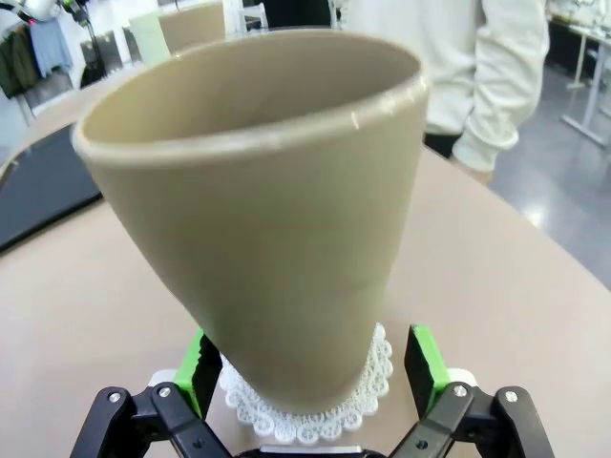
1. Where along the depth axis is the coaster @ 330,424, counting from the camera?
6.2 inches.
2. What is the distance between the camera and the point at 162,287?
9.1 inches.
3. I want to know how far the point at 98,85 is from the camera.
30.2 inches.
4. what is distance between the point at 146,401 and the point at 407,270
7.0 inches.
5. What's the straight distance from the point at 516,441 over to the point at 98,85?
41.7 inches.
6. How far does the camera sit from the point at 566,325?
6.9 inches.
